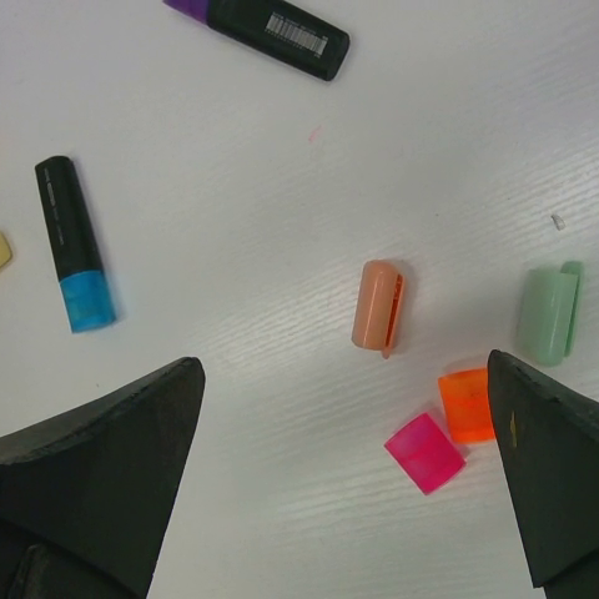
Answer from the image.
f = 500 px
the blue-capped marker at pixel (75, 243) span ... 10.4 cm.
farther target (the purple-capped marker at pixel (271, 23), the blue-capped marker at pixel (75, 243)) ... The blue-capped marker.
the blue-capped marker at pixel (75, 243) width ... 2.5 cm.
